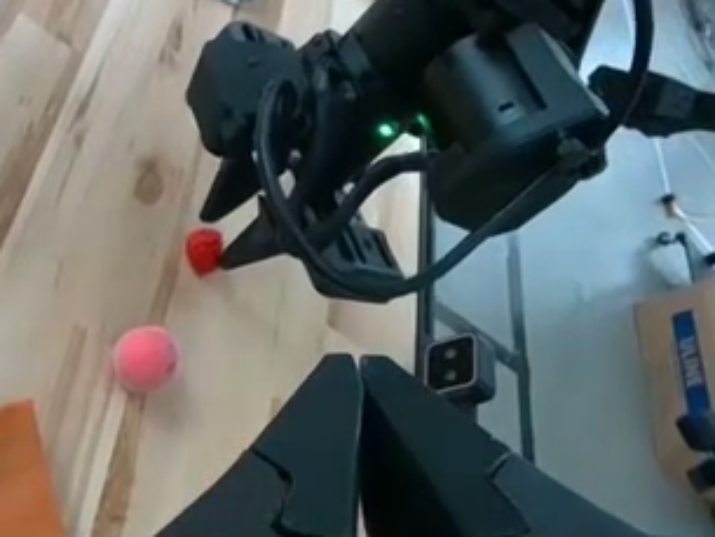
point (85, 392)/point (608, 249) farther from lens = Point (608, 249).
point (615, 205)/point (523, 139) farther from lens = Point (615, 205).
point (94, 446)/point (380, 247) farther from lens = Point (380, 247).
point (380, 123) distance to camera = 376 mm.
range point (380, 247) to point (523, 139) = 126 mm.
